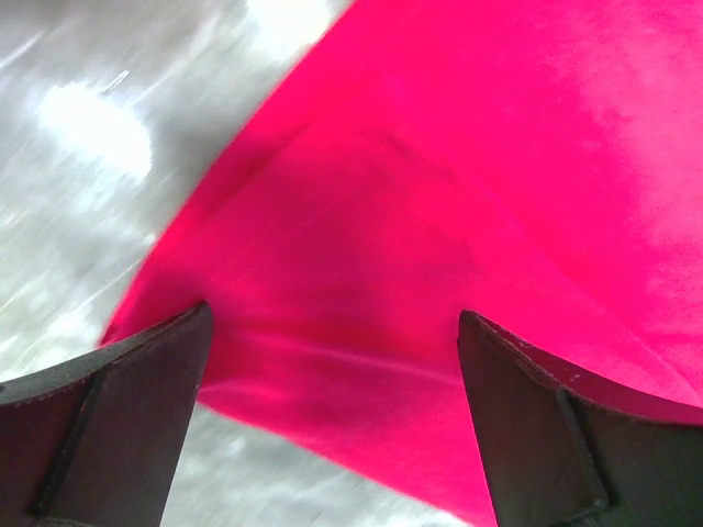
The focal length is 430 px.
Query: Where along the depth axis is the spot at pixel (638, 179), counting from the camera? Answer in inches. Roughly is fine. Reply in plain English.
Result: In camera coordinates, the spot at pixel (638, 179) has a depth of 6 inches.
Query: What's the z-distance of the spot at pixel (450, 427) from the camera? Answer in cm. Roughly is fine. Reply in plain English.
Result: From the lens, the spot at pixel (450, 427) is about 19 centimetres away.
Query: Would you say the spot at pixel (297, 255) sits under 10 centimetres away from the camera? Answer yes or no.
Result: No
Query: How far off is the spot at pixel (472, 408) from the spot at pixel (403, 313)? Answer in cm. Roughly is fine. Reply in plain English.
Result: The Euclidean distance from the spot at pixel (403, 313) to the spot at pixel (472, 408) measures 4 centimetres.
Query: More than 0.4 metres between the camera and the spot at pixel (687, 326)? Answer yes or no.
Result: No
